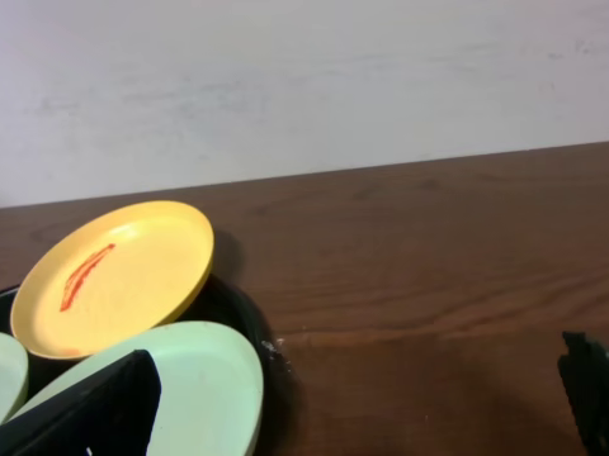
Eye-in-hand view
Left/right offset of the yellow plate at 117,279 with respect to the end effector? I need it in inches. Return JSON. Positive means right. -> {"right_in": -9}
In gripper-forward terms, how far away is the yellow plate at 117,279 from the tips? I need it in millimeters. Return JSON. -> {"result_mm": 262}
